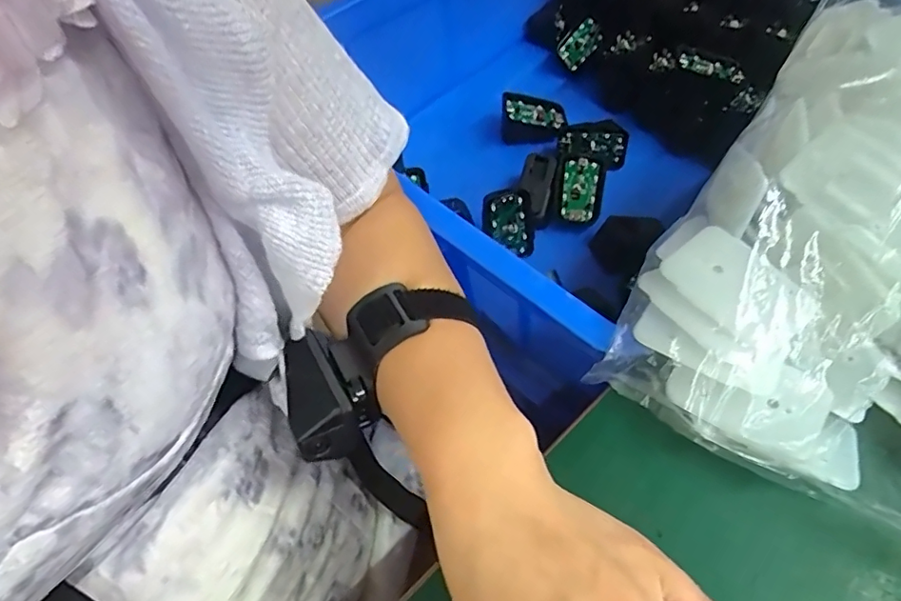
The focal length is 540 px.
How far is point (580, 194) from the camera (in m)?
0.510
